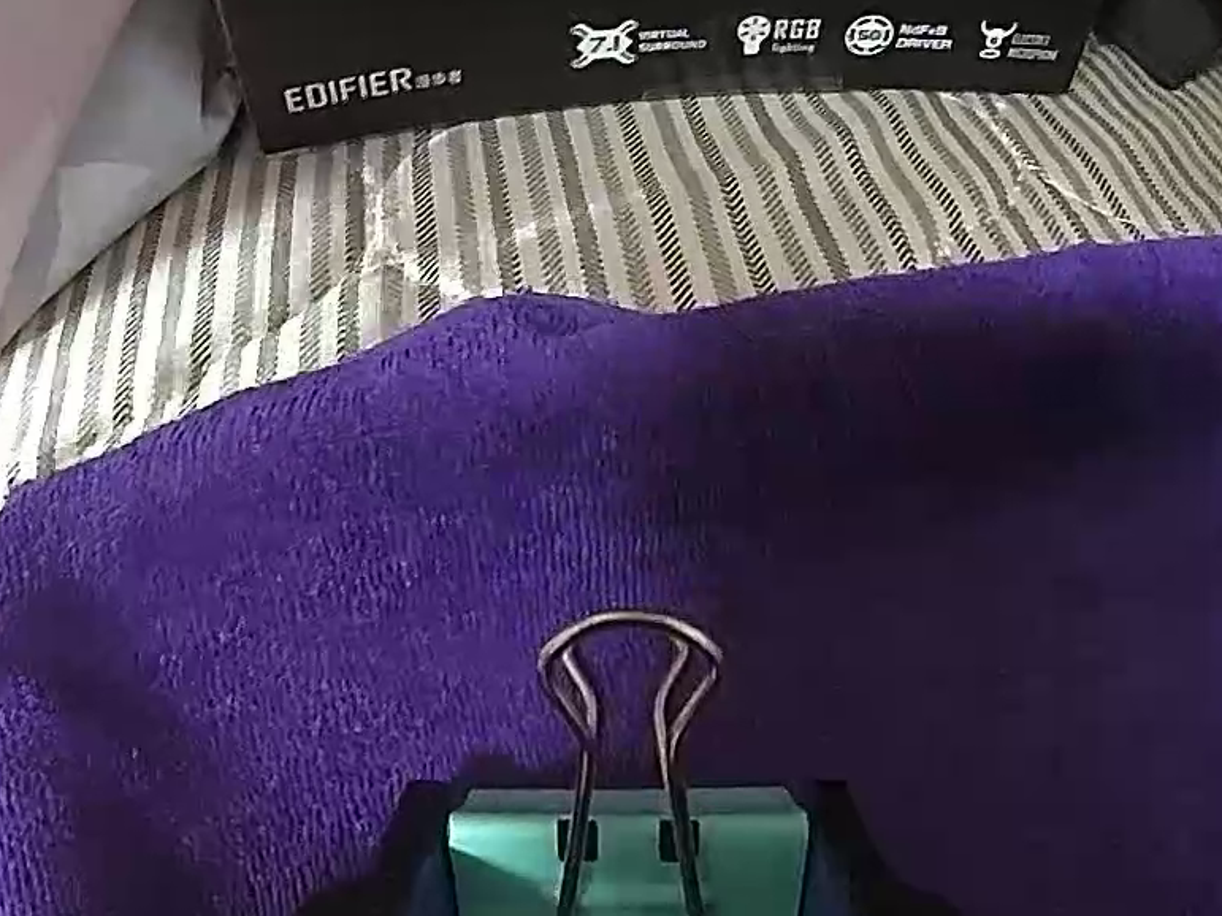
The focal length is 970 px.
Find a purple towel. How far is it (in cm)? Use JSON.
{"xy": [1051, 552], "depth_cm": 14.5}
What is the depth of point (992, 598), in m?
0.141
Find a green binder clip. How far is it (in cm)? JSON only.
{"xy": [672, 896], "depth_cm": 10.6}
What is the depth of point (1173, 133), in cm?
21.9
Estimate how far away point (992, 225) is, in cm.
19.5
